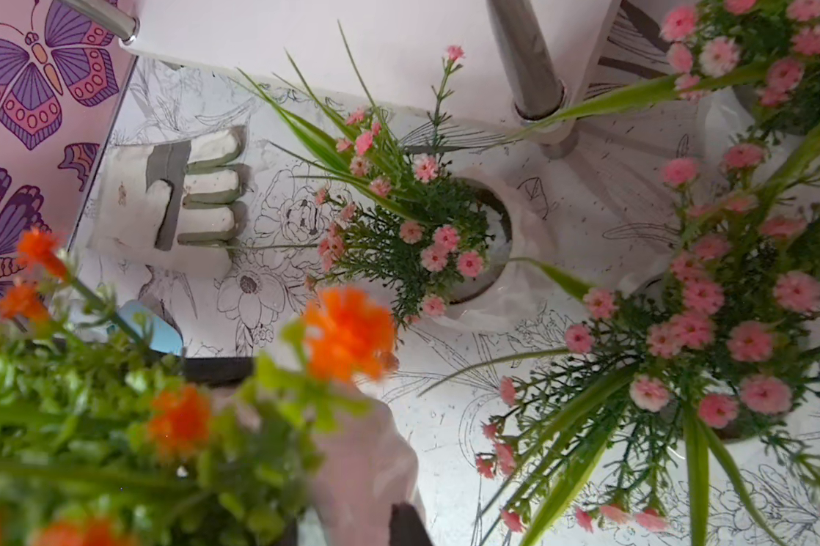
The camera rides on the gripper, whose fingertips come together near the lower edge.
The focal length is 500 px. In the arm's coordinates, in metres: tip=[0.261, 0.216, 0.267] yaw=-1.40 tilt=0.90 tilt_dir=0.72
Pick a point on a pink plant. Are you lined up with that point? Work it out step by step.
Pink plant: pixel (751, 338)
Where the gripper would land, going straight down: (574, 445)
Offset right in the picture ≈ 0.077 m
Offset up in the picture ≈ 0.041 m
Picture right, in the arm's axes = (cos(yaw), sin(yaw)) = (cos(-1.40), sin(-1.40)) = (0.170, -0.985)
Picture up, in the arm's axes = (-sin(yaw), cos(yaw)) = (0.985, 0.170)
Move = offset right × picture right + offset up × picture up = 0.077 × (0.170, -0.985) + 0.041 × (0.985, 0.170) = (0.053, -0.069) m
Goal = tip + move = (0.261, 0.216) + (0.053, -0.069) = (0.314, 0.147) m
Length of the move = √(0.053² + (-0.069)²) = 0.087 m
Lined up (within 0.02 m)? 0.087 ≥ 0.02, so no
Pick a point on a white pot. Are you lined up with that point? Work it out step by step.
White pot: pixel (531, 240)
Where the gripper would land, going straight down: (574, 445)
Offset right in the picture ≈ 0.000 m
Offset up in the picture ≈ 0.105 m
Picture right, in the arm's axes = (cos(yaw), sin(yaw)) = (cos(-1.40), sin(-1.40)) = (0.170, -0.985)
Picture up, in the arm's axes = (-sin(yaw), cos(yaw)) = (0.985, 0.170)
Move = offset right × picture right + offset up × picture up = 0.000 × (0.170, -0.985) + 0.105 × (0.985, 0.170) = (0.103, 0.018) m
Goal = tip + move = (0.261, 0.216) + (0.103, 0.018) = (0.364, 0.234) m
Length of the move = √(0.103² + 0.018²) = 0.105 m
Lined up (within 0.02 m)? 0.105 ≥ 0.02, so no
